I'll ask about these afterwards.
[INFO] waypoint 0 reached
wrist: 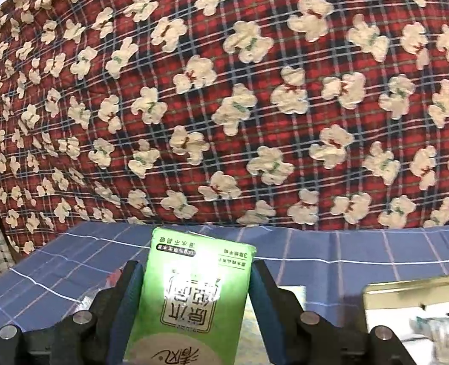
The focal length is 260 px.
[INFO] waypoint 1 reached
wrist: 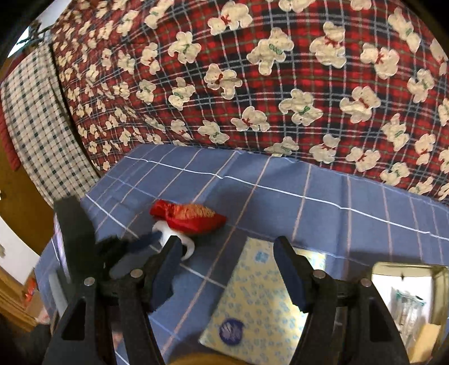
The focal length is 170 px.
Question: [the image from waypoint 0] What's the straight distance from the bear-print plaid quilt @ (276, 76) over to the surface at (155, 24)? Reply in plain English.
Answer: Going straight from the bear-print plaid quilt @ (276, 76) to the surface at (155, 24) covers 239 mm.

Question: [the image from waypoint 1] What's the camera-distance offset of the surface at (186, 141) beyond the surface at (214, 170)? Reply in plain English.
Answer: From the viewpoint, the surface at (186, 141) is farther than the surface at (214, 170) by approximately 90 mm.

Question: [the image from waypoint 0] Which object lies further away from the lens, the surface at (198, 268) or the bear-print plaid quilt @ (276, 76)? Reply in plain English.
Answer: Between the surface at (198, 268) and the bear-print plaid quilt @ (276, 76), the more distant from the lens is the bear-print plaid quilt @ (276, 76).

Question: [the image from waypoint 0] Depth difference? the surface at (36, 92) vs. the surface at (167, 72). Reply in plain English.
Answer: The surface at (36, 92) is farther from the camera than the surface at (167, 72) by 99 mm.

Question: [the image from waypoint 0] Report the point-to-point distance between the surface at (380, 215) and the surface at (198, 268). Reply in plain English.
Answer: A string stretched from the surface at (380, 215) to the surface at (198, 268) would measure 436 mm.

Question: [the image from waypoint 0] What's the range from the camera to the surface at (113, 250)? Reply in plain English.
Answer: From where the picture was taken, the surface at (113, 250) is about 473 mm away.

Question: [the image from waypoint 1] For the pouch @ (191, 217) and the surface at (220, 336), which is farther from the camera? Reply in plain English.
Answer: For the pouch @ (191, 217) versus the surface at (220, 336), the deeper object is the pouch @ (191, 217).

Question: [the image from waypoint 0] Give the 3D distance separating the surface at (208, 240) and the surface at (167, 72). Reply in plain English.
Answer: The estimated distance from the surface at (167, 72) to the surface at (208, 240) is 386 mm.

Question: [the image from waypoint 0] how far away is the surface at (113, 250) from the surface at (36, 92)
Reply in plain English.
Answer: The distance separating the surface at (36, 92) and the surface at (113, 250) is roughly 461 mm.

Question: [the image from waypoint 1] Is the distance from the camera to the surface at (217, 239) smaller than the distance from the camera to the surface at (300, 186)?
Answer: yes

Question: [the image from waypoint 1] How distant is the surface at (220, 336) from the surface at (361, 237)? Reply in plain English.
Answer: A straight line from the surface at (361, 237) to the surface at (220, 336) would be 239 mm long.

